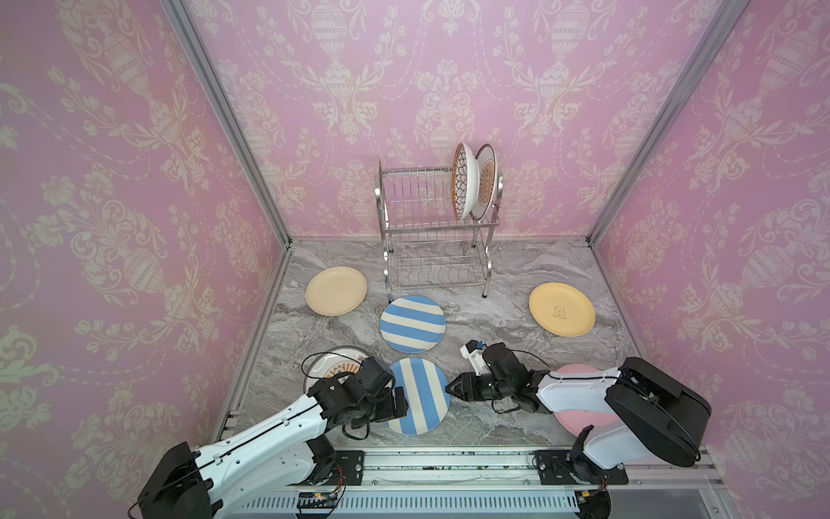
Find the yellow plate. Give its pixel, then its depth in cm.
(560, 309), 103.2 cm
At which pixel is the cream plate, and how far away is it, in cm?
(331, 292), 107.1 cm
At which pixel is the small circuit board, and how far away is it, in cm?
(307, 500), 74.7 cm
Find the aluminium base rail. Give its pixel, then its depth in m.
(455, 484), 0.738 m
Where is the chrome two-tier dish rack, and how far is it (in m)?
(425, 244), 1.219 m
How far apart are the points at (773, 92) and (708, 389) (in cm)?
65.7
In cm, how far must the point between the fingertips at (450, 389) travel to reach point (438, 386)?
3.5
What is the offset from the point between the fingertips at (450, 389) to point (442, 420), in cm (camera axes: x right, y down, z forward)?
-2.6, 6.2, -4.2
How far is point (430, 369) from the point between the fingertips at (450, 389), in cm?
8.3
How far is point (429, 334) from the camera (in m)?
0.97
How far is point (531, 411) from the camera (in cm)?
65.9
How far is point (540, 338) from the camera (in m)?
0.97
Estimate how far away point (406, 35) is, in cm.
76.2
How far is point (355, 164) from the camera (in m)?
1.03
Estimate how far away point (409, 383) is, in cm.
88.5
